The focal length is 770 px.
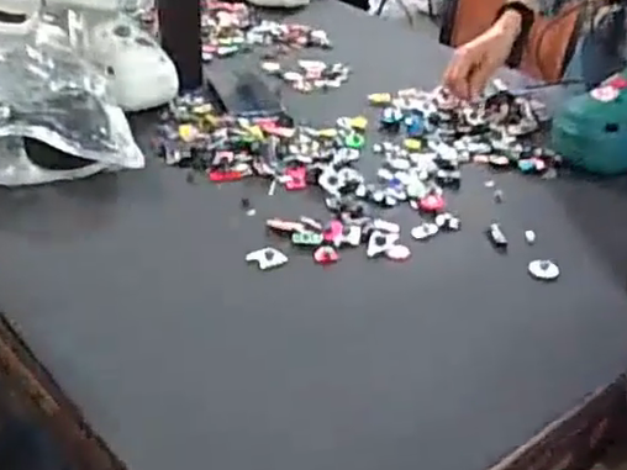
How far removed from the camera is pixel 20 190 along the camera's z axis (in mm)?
898

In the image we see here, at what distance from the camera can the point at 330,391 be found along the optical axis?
2.516ft

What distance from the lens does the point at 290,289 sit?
0.776 metres

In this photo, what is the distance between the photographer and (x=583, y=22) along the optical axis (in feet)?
3.997

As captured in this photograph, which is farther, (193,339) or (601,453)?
(193,339)

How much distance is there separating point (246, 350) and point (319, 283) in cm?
10.0

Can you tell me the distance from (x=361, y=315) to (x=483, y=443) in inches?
6.68

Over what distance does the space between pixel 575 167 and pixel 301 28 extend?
2.042 feet

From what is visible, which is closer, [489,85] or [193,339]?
[193,339]

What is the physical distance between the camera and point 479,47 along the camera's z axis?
3.641 feet

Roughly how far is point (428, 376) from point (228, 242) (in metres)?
0.241

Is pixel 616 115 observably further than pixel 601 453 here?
Yes

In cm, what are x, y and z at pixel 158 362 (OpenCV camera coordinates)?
(-15.3, 12.6, 77.1)

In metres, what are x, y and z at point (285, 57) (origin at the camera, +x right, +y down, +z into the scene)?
(-0.045, -0.294, 1.293)

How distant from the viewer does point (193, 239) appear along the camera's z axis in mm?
788

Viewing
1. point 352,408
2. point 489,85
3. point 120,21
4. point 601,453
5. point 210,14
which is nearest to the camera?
point 601,453

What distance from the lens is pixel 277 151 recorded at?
968mm

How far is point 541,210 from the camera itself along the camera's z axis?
90.4 cm

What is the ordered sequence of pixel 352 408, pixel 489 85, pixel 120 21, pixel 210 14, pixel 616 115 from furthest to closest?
pixel 210 14, pixel 489 85, pixel 120 21, pixel 616 115, pixel 352 408

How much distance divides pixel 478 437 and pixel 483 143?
45.3 centimetres

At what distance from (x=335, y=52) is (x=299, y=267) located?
2.222ft

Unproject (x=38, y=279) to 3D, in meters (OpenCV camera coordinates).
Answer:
(-0.265, 0.043, 0.760)

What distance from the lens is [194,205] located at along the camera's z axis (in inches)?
33.26
